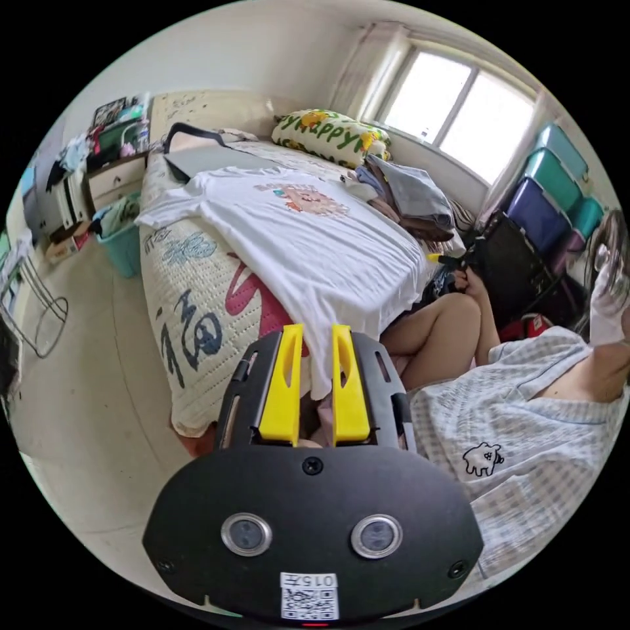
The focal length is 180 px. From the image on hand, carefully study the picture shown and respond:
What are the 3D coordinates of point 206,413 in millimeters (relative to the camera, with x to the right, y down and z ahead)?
(-121, 99, 162)

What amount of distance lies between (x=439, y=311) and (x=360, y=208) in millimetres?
385

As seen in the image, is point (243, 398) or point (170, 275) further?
point (170, 275)

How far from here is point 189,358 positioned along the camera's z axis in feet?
0.52

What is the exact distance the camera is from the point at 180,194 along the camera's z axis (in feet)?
0.97

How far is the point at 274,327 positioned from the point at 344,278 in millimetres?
130

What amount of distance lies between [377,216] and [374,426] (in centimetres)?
58.4

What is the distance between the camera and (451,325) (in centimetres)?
42.0

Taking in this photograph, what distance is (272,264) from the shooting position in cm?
22.9

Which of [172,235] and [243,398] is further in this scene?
[172,235]

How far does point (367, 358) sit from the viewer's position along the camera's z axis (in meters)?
0.09

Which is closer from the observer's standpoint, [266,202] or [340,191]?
[266,202]

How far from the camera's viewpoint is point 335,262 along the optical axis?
0.895ft

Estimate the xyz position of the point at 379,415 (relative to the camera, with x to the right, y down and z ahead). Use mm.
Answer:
(24, 37, 65)

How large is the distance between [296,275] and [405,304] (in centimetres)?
29.2

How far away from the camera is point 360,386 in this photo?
7.8 cm

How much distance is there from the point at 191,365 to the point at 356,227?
1.317ft

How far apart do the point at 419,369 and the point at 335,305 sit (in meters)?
0.41

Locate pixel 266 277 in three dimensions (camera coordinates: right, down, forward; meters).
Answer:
(-0.060, -0.051, 0.207)

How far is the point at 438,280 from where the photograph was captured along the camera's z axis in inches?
29.31

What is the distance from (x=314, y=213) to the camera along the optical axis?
1.184 feet

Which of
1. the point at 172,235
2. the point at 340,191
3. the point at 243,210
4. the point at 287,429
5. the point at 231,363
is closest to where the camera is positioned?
the point at 287,429

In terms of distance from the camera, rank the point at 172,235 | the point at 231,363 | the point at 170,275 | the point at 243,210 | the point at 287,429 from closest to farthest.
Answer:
the point at 287,429 < the point at 231,363 < the point at 170,275 < the point at 172,235 < the point at 243,210
